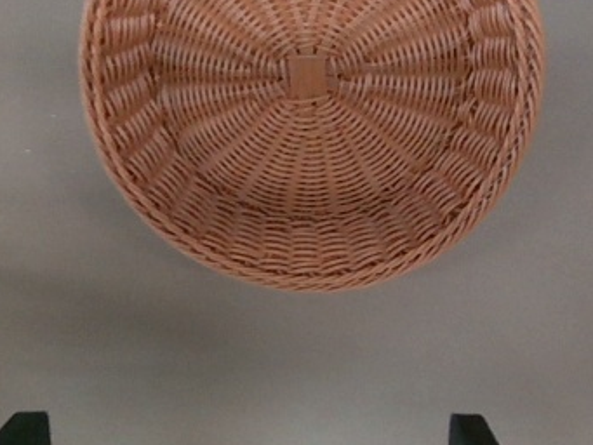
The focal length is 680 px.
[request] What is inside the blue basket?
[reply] The basket is orange-tan, not blue, and it is empty.
[request] What's the distance from my viewpoint to the basket seen at [310, 59]?
[reply] 0.459 metres
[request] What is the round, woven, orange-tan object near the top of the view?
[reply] It is a wicker-style basket.
[request] Compute the depth of point [306, 265] in camera coordinates.
[reply] 0.490 metres
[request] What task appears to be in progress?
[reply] The task is unclear, but the open gripper appears to be positioned over or near an empty basket, possibly to place something in it or to pick it up.
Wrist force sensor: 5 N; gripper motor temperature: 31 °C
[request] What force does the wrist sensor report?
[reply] 5 N
